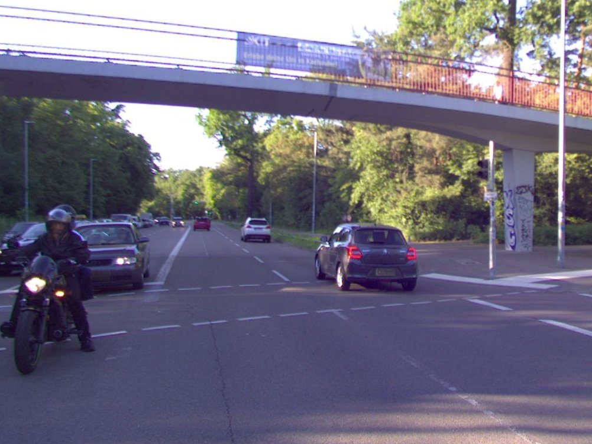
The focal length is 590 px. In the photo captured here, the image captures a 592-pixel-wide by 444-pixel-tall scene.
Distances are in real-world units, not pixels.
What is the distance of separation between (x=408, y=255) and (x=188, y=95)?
1067cm

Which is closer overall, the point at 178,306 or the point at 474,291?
the point at 178,306

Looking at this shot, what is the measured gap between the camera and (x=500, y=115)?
20097mm

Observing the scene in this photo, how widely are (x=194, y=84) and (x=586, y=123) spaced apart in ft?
45.1

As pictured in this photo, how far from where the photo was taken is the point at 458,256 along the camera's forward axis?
19.1 meters

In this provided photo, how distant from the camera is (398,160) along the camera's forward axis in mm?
39693

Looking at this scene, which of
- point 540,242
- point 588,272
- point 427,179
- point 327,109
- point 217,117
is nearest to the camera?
point 588,272

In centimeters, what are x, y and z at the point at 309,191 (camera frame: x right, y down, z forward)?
(135, -279, 5482)

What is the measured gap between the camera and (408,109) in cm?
1989

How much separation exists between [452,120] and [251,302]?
1325 cm

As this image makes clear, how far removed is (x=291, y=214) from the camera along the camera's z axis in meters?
57.2

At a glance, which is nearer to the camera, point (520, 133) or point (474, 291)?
point (474, 291)

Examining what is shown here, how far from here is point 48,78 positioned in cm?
1799

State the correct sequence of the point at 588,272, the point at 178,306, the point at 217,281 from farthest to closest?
the point at 588,272
the point at 217,281
the point at 178,306

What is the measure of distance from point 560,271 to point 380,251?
6602 millimetres

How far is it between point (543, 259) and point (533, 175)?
5007mm

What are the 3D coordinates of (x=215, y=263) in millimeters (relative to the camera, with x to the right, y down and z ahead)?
(-2393, 1244, 18584)

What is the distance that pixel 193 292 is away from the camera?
1194 cm

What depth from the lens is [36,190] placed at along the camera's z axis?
2167 inches

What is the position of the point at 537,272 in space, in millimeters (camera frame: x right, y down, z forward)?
(6398, 1309, 14987)

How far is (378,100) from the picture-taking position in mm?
19225

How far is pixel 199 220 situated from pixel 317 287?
5141 centimetres

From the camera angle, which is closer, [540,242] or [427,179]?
[540,242]
